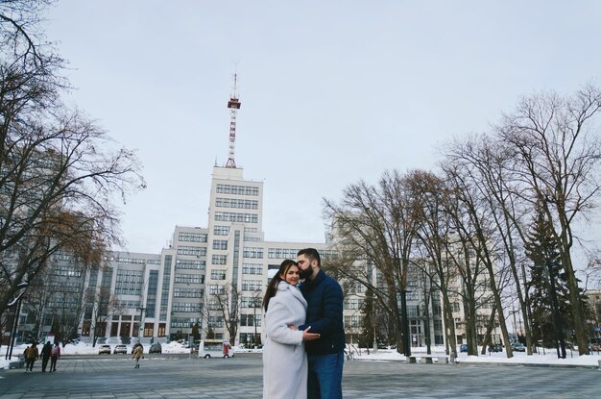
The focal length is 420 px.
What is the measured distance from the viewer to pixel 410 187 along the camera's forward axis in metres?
28.8

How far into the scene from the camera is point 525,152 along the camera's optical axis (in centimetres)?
2505

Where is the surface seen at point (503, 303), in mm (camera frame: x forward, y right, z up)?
(37656, 18202, -9295)

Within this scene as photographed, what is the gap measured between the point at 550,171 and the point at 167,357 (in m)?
38.7

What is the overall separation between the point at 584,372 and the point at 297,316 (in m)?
17.5

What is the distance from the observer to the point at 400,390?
1086 centimetres

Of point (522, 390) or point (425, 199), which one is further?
point (425, 199)

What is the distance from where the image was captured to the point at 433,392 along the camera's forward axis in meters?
10.3

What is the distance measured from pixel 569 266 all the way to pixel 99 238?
82.2 ft

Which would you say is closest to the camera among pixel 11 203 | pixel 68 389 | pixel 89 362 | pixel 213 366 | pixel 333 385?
pixel 333 385

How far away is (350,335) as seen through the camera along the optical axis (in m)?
70.0

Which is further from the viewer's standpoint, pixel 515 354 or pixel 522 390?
pixel 515 354

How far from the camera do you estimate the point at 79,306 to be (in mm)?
63562

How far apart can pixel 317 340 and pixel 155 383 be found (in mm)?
12437

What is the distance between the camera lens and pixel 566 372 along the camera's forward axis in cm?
1662

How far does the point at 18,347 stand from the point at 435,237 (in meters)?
59.8

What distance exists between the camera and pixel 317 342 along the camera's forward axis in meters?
4.22

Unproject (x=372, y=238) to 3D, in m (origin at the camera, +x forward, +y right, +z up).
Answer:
(33.59, 5.80, -3.15)

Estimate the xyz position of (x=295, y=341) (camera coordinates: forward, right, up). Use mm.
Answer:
(3771, -47, -1276)

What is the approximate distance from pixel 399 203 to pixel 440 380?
1810 cm

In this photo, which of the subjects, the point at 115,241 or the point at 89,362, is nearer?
the point at 115,241

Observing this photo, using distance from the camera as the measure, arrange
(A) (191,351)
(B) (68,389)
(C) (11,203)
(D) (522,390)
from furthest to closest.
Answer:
(A) (191,351)
(C) (11,203)
(B) (68,389)
(D) (522,390)

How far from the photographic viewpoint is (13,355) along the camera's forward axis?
4266 centimetres
